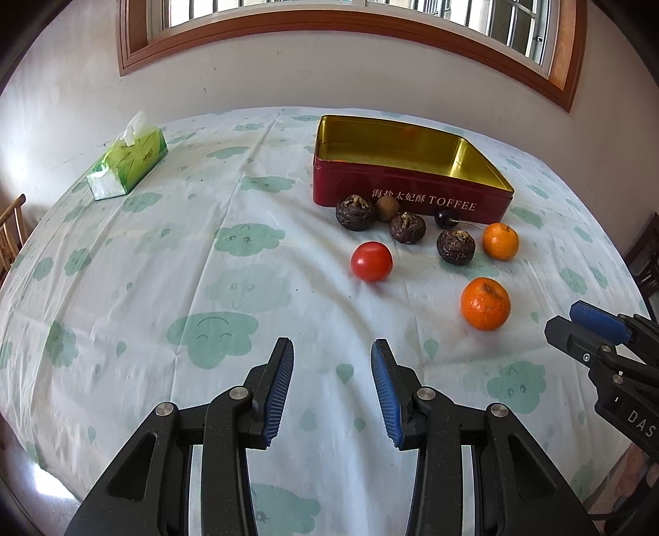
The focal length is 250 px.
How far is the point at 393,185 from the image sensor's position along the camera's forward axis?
0.23 metres

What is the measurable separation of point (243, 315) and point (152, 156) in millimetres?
352

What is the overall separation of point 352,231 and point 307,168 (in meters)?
0.13

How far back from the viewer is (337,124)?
335mm

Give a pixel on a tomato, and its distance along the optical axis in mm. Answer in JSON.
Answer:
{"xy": [372, 261], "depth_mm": 182}

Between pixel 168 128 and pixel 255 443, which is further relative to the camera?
pixel 168 128

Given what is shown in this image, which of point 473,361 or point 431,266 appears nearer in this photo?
point 473,361

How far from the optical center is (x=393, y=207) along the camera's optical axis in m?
0.23

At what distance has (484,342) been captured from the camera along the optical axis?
0.17 metres

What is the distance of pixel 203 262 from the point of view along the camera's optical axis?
0.660 ft

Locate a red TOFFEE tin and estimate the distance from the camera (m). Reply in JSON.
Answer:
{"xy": [412, 190], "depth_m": 0.236}

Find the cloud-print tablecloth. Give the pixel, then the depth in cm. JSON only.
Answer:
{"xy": [231, 285], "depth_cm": 18.9}

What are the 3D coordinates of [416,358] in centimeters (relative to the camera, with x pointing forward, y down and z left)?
(15.9, 5.3, -5.7)

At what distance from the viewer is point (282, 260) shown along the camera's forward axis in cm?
20.6

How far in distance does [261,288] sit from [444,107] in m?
0.75

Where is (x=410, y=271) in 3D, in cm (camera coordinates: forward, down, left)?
(20.7, -0.6, -6.7)

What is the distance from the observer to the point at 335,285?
193mm

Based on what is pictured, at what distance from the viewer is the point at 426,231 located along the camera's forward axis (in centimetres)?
24.3

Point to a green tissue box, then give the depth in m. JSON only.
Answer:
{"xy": [128, 165], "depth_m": 0.256}

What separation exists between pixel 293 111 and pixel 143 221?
416 millimetres

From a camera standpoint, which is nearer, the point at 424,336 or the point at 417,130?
the point at 424,336
